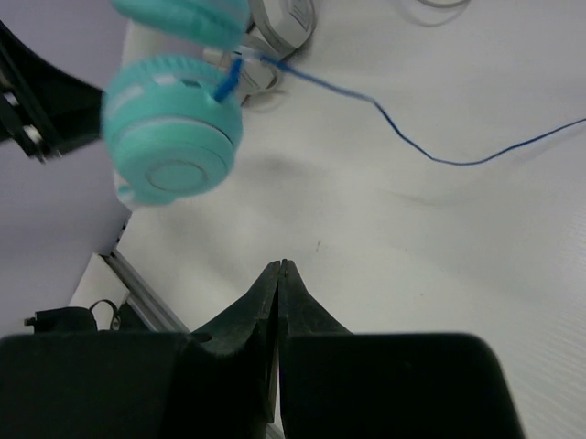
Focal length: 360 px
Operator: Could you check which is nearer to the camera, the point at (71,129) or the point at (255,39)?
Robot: The point at (71,129)
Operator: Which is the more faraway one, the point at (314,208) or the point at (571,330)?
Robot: The point at (314,208)
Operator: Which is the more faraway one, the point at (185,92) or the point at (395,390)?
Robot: The point at (185,92)
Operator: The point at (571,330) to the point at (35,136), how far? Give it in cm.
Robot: 41.3 centimeters
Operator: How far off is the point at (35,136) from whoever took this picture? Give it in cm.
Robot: 26.7 centimeters
